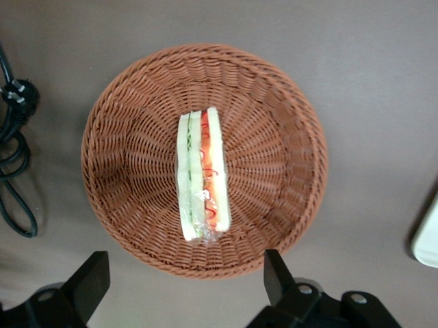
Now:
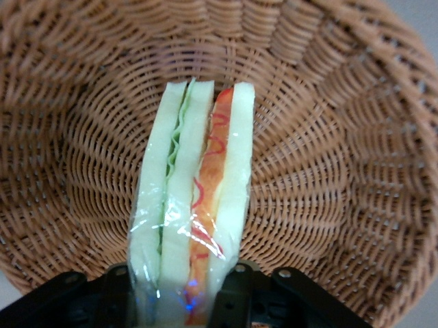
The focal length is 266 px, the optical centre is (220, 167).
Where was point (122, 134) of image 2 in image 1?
[158, 141]
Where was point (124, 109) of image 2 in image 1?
[157, 127]
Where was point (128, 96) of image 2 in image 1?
[157, 120]
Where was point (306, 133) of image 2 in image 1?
[251, 118]
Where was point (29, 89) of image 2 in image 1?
[112, 126]
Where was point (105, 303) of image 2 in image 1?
on the gripper
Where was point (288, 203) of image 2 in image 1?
[253, 157]
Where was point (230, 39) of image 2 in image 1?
[202, 81]
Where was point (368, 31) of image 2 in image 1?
[256, 68]
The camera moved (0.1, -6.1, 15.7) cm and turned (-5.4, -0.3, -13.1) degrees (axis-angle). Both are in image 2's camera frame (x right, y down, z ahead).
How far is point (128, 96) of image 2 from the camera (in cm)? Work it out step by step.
In image 1: (157, 120)
Lens distortion: small
Without the rotation = (157, 120) rotated by (5.4, 0.3, 13.1) degrees = (172, 81)
Shift in x = 172 − 128 = 44 px
Pixels from centre = 172 − 220 = -48 px
Depth = (focal length × move right − pixels from centre × move ahead) ÷ shift = (266 × 0.1 − (-48) × 15.7) ÷ 44 = (26.6 − (-753.6)) ÷ 44 = 780.2 ÷ 44 = 17.7 cm
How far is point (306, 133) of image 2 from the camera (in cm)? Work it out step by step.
In image 1: (251, 118)
Lens distortion: small
Without the rotation = (251, 118) rotated by (5.4, 0.3, 13.1) degrees = (266, 100)
Shift in x = 266 − 306 = -40 px
Pixels from centre = 266 − 220 = 46 px
Depth = (focal length × move right − pixels from centre × move ahead) ÷ shift = (266 × 0.1 − 46 × 15.7) ÷ (-40) = (26.6 − 722.2) ÷ (-40) = -695.6 ÷ (-40) = 17.4 cm
